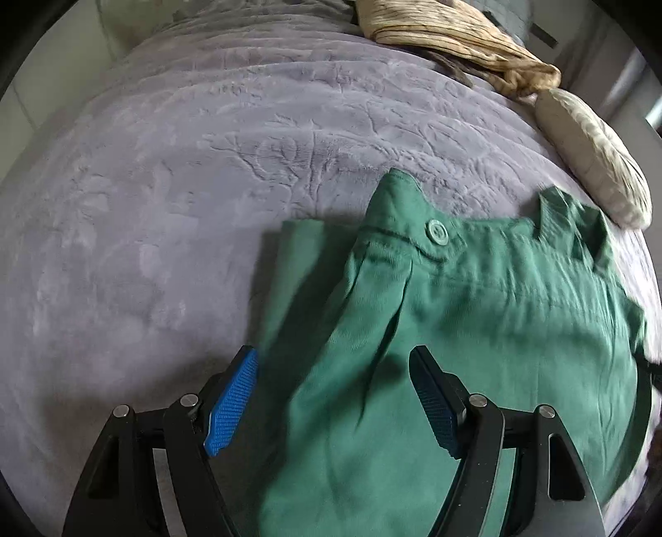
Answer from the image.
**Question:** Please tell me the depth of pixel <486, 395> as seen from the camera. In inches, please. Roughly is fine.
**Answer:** 5

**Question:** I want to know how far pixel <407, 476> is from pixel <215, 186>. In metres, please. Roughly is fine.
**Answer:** 0.21

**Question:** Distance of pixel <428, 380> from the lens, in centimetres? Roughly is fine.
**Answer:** 9

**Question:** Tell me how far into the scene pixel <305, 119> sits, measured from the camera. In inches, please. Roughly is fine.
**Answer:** 7

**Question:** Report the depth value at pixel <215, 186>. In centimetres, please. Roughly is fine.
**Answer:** 15

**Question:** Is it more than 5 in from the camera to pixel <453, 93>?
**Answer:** Yes

